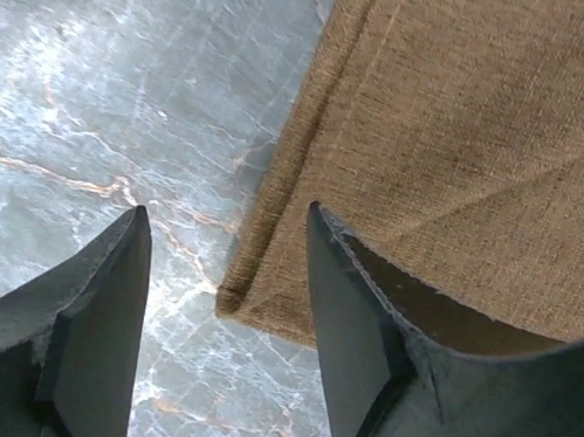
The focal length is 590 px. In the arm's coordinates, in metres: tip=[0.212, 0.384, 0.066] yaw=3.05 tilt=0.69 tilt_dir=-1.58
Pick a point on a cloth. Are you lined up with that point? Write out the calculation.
Cloth: at (550, 132)
Going straight down, the gripper lands at: (240, 170)
Gap right in the image ~ 0.100 m
Gap up in the image ~ 0.016 m
Image right, in the arm's axes = (cos(yaw), sin(yaw)) = (cos(3.05), sin(3.05)) = (-0.996, 0.091)
Image up, in the arm's axes = (-sin(yaw), cos(yaw)) = (-0.091, -0.996)
Move = gap right * image right + gap up * image up = 0.100 * (-0.996, 0.091) + 0.016 * (-0.091, -0.996) = (-0.101, -0.007) m
Target = tip + move = (0.212, 0.384) + (-0.101, -0.007) = (0.111, 0.377) m
Length of the move = sqrt((-0.101)**2 + (-0.007)**2) = 0.101 m
Lined up (within 0.02 m)? 0.101 >= 0.02, so no
